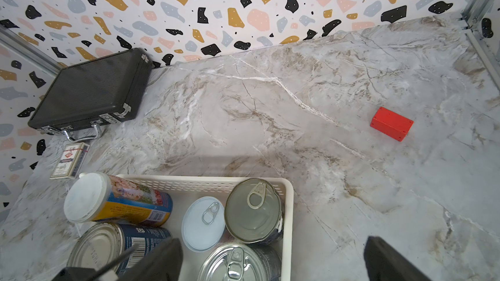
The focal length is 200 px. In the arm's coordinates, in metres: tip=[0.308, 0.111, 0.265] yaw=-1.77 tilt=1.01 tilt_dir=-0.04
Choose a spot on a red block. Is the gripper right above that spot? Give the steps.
Red block: at (387, 121)
Spot straight below the gripper: (316, 255)
Error right in the picture ~ 0.145 m
Error up in the picture ~ 0.190 m
Picture right, in the arm's axes = (cos(yaw), sin(yaw)) = (cos(-1.77), sin(-1.77)) = (-0.198, -0.980)
Picture up, in the arm's axes = (-sin(yaw), cos(yaw)) = (0.980, -0.198)
Move = error right * picture right + error up * picture up = 0.145 * (-0.198, -0.980) + 0.190 * (0.980, -0.198) = (0.157, -0.180) m
New position = tip + move = (0.308, 0.111) + (0.157, -0.180) = (0.465, -0.069) m
Distance to move = sqrt(0.157**2 + (-0.180)**2) = 0.239 m
Lined up (within 0.02 m)? 0.239 >= 0.02, so no
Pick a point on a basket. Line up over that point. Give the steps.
Basket: at (186, 185)
Spot straight below the gripper: (316, 255)
Error right in the picture ~ -0.217 m
Error up in the picture ~ 0.101 m
Picture right, in the arm's axes = (cos(yaw), sin(yaw)) = (cos(-1.77), sin(-1.77)) = (-0.198, -0.980)
Picture up, in the arm's axes = (-sin(yaw), cos(yaw)) = (0.980, -0.198)
Move = error right * picture right + error up * picture up = -0.217 * (-0.198, -0.980) + 0.101 * (0.980, -0.198) = (0.142, 0.193) m
New position = tip + move = (0.308, 0.111) + (0.142, 0.193) = (0.450, 0.304) m
Distance to move = sqrt(0.142**2 + 0.193**2) = 0.240 m
Lined up before the move (within 0.02 m)? 0.240 >= 0.02, so no
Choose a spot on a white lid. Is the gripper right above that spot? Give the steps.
White lid: at (203, 218)
Spot straight below the gripper: (316, 255)
Error right in the picture ~ -0.165 m
Error up in the picture ~ 0.046 m
Picture right, in the arm's axes = (cos(yaw), sin(yaw)) = (cos(-1.77), sin(-1.77)) = (-0.198, -0.980)
Picture up, in the arm's axes = (-sin(yaw), cos(yaw)) = (0.980, -0.198)
Move = error right * picture right + error up * picture up = -0.165 * (-0.198, -0.980) + 0.046 * (0.980, -0.198) = (0.078, 0.153) m
New position = tip + move = (0.308, 0.111) + (0.078, 0.153) = (0.386, 0.264) m
Distance to move = sqrt(0.078**2 + 0.153**2) = 0.172 m
Lined up (within 0.02 m)? 0.172 >= 0.02, so no
